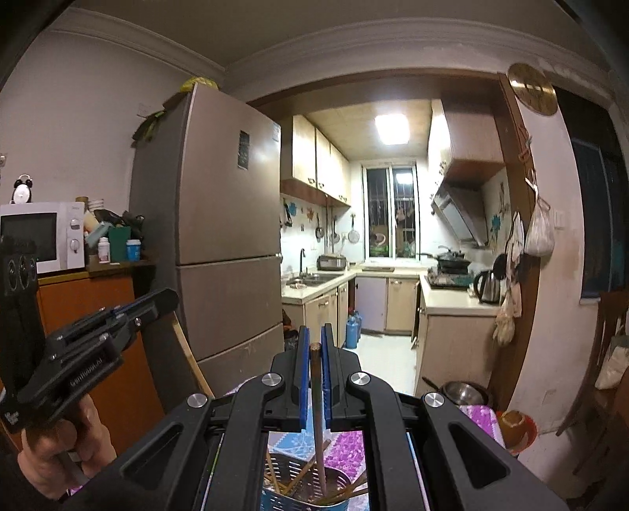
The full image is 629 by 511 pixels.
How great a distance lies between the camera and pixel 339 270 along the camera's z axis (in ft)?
9.974

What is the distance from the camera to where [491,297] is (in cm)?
120.5

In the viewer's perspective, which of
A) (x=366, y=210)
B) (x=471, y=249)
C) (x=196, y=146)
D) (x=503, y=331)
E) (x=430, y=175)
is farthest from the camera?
(x=366, y=210)

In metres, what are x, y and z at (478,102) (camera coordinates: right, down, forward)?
(1.041, -1.039, 0.985)

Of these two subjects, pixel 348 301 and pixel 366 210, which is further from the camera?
pixel 366 210

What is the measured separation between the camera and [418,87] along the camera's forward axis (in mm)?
1007

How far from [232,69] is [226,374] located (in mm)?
2036

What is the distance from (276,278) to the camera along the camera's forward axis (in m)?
1.167

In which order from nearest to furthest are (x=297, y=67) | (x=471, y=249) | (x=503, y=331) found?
(x=503, y=331), (x=297, y=67), (x=471, y=249)

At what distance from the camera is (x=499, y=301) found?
118.6cm

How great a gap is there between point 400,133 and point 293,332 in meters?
2.230

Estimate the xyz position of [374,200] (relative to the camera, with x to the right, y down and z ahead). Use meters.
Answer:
(0.865, -0.956, 3.276)

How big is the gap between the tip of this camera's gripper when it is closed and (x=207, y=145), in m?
0.865

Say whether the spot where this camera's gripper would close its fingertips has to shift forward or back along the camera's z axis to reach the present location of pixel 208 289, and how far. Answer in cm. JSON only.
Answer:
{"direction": "forward", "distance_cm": 67.4}

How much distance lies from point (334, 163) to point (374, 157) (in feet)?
2.630

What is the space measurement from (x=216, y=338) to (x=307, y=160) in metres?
1.674

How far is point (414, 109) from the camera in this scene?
1.646 metres

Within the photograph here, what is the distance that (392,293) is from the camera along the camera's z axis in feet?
8.964

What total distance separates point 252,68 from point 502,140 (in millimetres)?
1729

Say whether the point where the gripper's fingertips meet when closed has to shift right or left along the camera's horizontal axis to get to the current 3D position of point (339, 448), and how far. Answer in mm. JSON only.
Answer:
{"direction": "right", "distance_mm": 57}

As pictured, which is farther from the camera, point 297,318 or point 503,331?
point 297,318

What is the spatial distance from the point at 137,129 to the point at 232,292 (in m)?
0.985

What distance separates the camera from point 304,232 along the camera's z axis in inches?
111.16

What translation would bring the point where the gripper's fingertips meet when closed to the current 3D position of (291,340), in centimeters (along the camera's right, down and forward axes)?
(-14.8, 45.7, 146.5)

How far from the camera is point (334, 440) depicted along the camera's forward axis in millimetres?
447

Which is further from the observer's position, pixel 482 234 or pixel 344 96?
pixel 482 234

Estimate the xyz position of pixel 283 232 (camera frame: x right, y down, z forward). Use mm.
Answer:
(-298, -355, 2396)
